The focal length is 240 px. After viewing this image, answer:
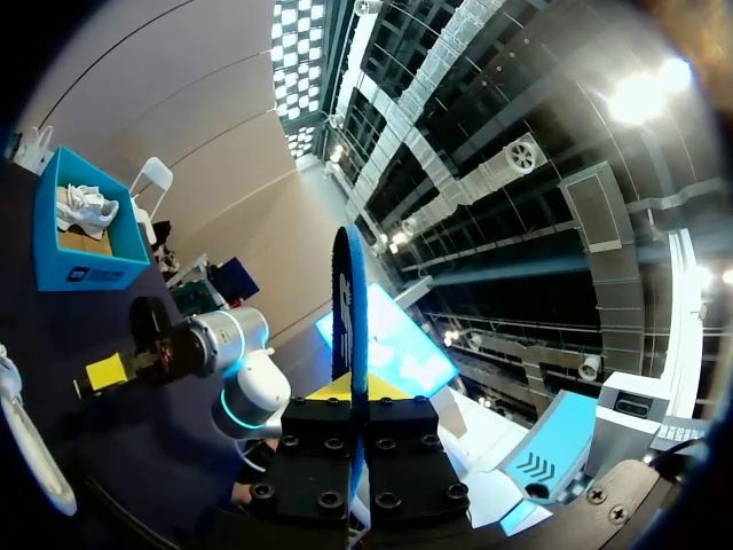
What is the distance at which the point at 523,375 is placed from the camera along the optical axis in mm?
5575

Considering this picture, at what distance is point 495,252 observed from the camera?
5.096 metres

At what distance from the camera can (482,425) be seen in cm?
249.0

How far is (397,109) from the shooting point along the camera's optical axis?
160.53 inches

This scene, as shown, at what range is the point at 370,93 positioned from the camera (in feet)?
13.890

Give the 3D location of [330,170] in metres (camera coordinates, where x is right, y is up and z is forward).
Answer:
(-1.169, 3.813, 7.724)

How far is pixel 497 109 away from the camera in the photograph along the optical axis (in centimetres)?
293.3

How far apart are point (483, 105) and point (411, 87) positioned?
4.639ft

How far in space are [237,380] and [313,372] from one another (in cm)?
177.6

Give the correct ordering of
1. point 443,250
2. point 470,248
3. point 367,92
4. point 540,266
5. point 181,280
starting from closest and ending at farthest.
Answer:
point 181,280, point 540,266, point 367,92, point 470,248, point 443,250

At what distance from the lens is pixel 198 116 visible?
4.428 ft

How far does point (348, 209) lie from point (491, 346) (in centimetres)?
644.9

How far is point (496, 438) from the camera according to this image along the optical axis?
2115 millimetres

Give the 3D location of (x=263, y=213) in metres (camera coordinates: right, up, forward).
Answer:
(-1.043, 0.696, 2.309)

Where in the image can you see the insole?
[348,300]

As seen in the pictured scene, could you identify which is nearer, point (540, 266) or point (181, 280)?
point (181, 280)

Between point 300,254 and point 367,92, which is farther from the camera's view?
point 367,92

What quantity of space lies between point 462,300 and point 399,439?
7243 millimetres
